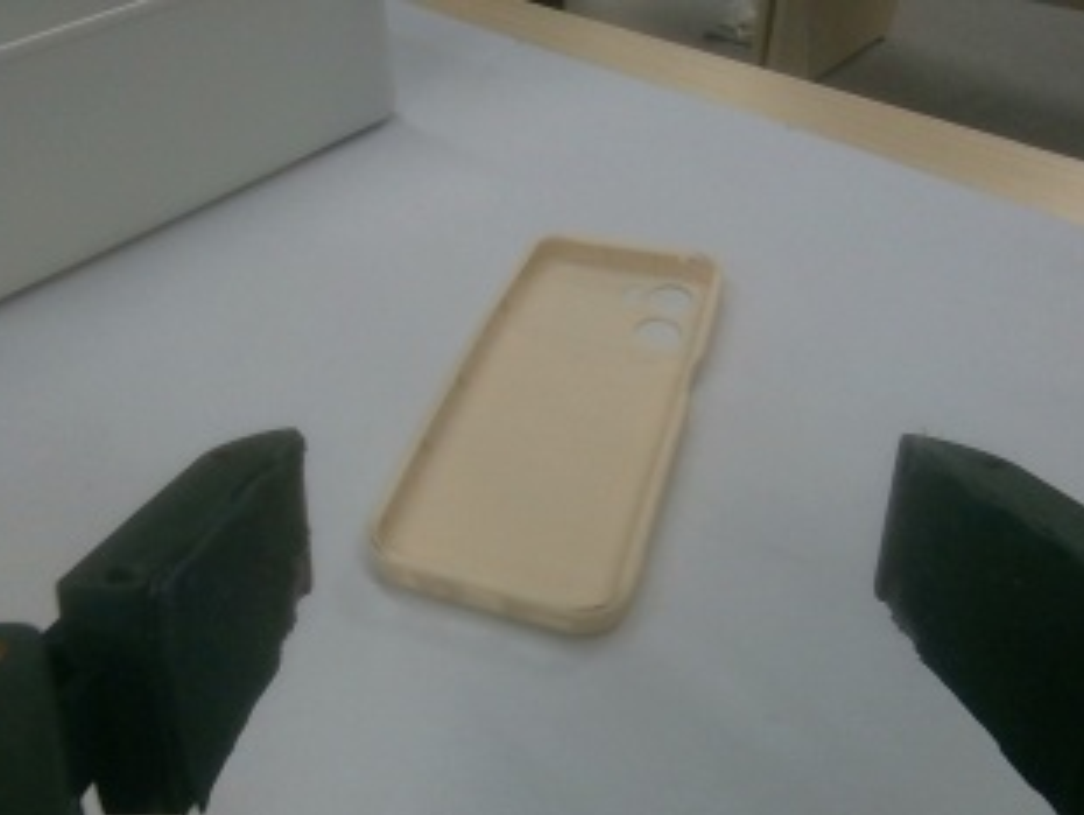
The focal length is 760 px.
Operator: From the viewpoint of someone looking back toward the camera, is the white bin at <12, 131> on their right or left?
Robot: Right
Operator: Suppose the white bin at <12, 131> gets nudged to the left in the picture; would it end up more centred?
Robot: No
